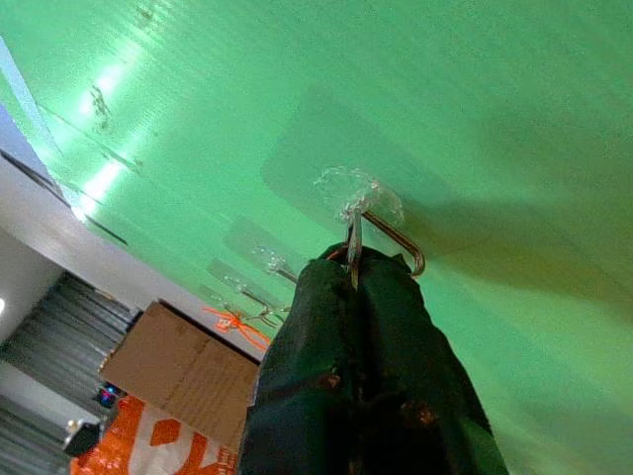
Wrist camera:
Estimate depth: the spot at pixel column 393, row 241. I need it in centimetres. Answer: 11.5 centimetres
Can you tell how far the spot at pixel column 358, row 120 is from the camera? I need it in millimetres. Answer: 84 millimetres
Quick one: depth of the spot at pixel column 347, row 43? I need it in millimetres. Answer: 70 millimetres
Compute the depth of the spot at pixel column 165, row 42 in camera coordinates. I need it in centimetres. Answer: 9.3 centimetres
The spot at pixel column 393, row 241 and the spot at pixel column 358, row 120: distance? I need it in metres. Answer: 0.043 metres
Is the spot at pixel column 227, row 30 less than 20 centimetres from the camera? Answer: yes
